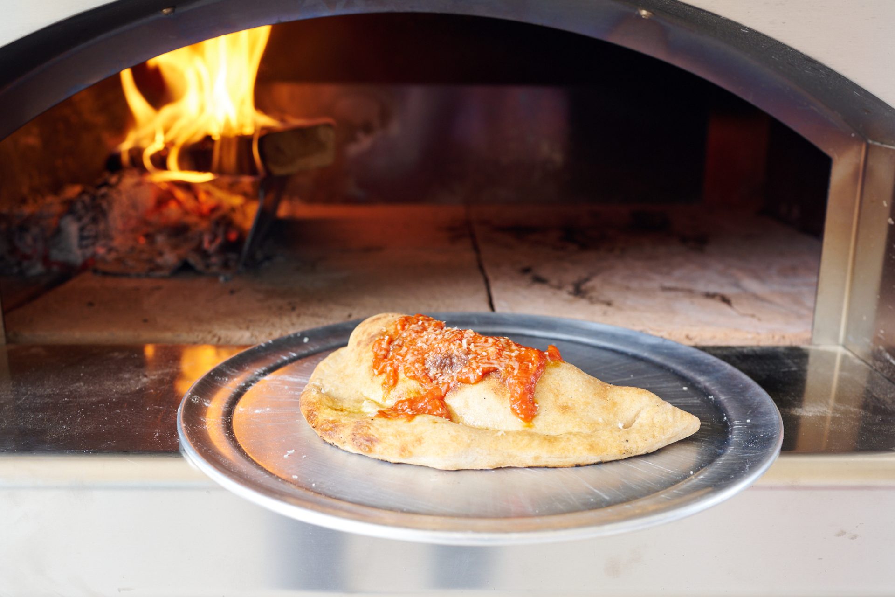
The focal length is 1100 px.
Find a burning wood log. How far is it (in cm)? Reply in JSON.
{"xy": [249, 153], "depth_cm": 113.6}
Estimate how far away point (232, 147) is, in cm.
112.7
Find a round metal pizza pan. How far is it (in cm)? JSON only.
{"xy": [481, 501], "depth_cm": 61.6}
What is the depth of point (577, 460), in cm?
64.5
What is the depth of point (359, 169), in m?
1.531
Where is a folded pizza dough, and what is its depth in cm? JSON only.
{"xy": [483, 415], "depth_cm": 66.9}
